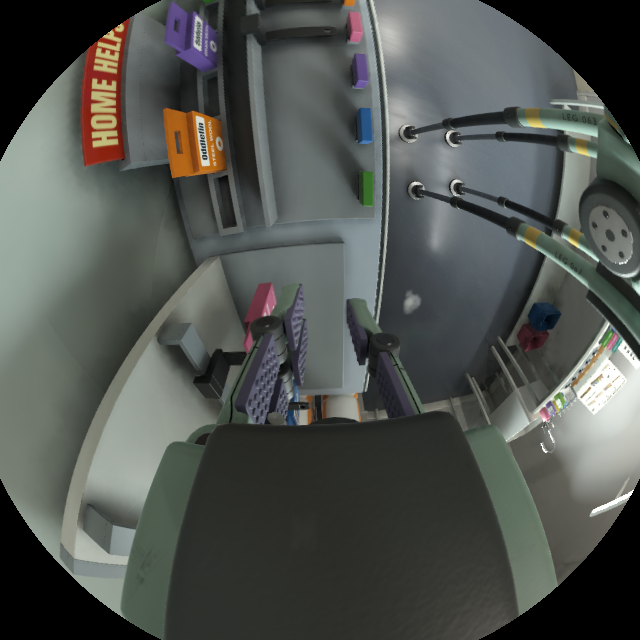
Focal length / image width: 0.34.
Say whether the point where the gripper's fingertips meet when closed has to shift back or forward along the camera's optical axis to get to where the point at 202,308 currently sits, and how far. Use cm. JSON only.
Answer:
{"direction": "forward", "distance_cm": 10.1}

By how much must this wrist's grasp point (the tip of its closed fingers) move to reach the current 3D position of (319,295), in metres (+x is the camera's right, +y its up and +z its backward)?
(-0.005, 0.040, -0.191)

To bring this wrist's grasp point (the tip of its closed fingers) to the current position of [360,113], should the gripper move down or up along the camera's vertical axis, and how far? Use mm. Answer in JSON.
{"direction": "up", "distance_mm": 209}

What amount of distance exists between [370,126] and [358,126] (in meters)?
0.016

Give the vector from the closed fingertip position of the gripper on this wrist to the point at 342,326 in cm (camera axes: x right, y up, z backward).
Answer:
(3.4, -0.8, -23.1)

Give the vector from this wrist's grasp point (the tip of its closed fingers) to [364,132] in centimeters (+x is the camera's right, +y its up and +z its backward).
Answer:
(4.1, 19.2, -2.3)

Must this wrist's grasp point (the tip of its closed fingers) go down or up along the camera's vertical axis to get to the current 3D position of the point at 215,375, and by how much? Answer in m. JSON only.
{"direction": "down", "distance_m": 0.050}

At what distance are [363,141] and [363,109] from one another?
0.038 metres

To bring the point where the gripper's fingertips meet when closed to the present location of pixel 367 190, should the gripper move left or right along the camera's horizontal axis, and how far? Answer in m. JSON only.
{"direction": "right", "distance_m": 0.046}

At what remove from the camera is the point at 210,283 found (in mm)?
254

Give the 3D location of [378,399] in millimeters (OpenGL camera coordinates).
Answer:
(608, -826, -2079)

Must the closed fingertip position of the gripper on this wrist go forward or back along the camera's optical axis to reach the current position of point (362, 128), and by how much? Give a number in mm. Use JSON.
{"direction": "forward", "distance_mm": 20}

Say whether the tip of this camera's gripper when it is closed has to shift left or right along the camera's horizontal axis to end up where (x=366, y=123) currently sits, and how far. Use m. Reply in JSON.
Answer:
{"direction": "right", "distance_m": 0.042}

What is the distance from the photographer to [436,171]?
79.1 cm

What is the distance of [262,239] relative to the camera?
0.895 ft

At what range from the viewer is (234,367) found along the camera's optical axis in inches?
12.42

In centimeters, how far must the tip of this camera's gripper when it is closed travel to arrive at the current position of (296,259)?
18.0

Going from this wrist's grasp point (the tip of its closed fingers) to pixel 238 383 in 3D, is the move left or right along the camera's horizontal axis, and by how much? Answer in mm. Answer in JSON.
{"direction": "left", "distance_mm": 30}

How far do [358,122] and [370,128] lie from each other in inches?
0.69

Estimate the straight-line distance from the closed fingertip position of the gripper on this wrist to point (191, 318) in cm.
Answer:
16.5
